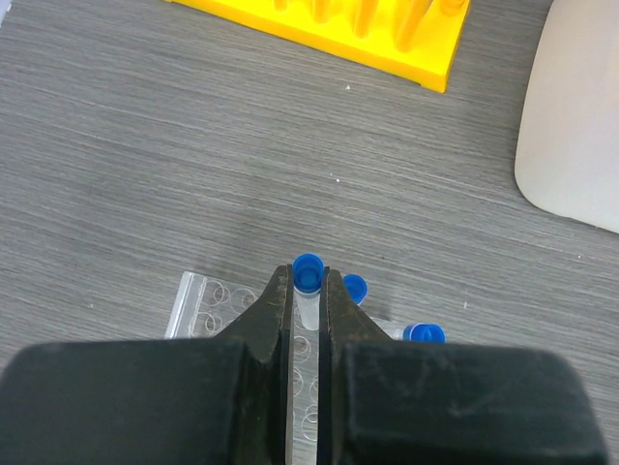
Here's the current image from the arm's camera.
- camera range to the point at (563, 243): 25.9 cm
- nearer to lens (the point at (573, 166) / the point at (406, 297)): the point at (573, 166)
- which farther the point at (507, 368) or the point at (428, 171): the point at (428, 171)
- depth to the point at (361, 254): 25.8 cm
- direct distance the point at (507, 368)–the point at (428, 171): 25.1 cm
